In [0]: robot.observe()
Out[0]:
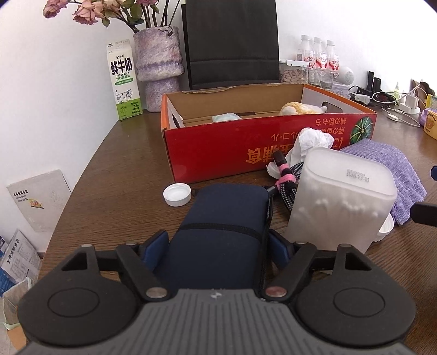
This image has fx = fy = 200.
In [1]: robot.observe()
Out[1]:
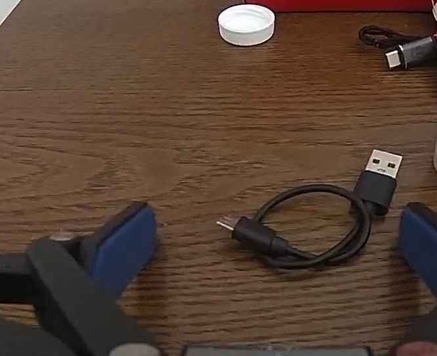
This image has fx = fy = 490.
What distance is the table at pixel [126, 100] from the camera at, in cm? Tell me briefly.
The depth is 22.6 cm.
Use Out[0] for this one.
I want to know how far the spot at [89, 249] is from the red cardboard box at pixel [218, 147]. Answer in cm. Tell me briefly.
16.6 cm
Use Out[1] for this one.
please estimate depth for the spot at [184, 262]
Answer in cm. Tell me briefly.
I'd say 16.3 cm.
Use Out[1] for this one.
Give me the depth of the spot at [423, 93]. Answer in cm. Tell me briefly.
About 21.1 cm from the camera.
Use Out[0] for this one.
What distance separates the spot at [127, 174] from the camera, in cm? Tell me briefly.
Roughly 27.4 cm.
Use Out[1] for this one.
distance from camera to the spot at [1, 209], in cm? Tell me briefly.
That's 18.4 cm.
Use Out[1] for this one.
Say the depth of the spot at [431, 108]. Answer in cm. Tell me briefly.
It's roughly 20.4 cm from the lens.
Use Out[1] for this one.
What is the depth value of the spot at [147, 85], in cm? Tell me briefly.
It's 23.2 cm away.
